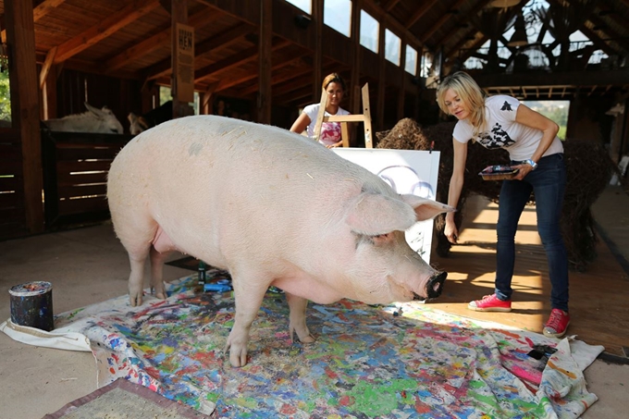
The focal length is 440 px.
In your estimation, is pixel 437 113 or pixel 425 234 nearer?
pixel 425 234

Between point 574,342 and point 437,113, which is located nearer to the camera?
point 574,342

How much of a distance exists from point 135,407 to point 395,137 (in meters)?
3.25

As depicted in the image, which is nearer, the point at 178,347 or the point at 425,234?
the point at 178,347

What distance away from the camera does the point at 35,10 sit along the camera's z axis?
6.48 m

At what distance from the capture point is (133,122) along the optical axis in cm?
714

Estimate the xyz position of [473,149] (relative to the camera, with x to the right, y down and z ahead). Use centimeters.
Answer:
(141, -53, 394)

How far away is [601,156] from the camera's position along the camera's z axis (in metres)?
3.73

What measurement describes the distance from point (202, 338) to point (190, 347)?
11cm

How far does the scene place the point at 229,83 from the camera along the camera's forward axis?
1140 centimetres

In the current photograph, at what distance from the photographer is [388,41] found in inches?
534

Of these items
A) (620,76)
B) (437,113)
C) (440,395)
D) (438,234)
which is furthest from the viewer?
(437,113)

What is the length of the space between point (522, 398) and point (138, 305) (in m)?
2.24

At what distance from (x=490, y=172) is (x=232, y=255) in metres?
1.66

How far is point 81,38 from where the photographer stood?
25.3ft

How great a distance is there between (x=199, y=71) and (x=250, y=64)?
1.24 metres

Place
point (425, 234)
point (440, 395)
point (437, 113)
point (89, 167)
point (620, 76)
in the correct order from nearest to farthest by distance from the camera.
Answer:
point (440, 395) < point (425, 234) < point (89, 167) < point (620, 76) < point (437, 113)

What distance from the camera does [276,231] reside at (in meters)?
1.90

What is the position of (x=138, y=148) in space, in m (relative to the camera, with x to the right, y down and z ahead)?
(-0.98, -0.34, 2.46)

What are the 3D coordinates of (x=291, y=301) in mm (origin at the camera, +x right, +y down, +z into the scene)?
(-123, 503, 2408)

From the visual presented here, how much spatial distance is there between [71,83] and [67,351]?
323 inches

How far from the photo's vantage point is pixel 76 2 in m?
6.66

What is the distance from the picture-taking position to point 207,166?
6.93 feet
